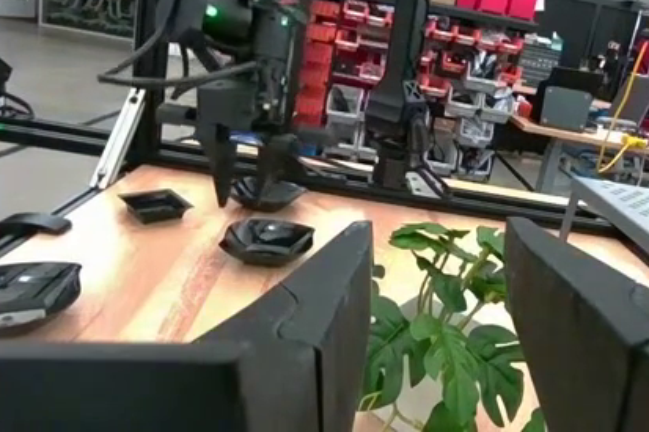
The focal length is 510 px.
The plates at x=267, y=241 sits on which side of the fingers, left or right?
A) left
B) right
A)
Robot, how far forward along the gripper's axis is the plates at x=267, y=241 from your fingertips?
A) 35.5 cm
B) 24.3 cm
A)
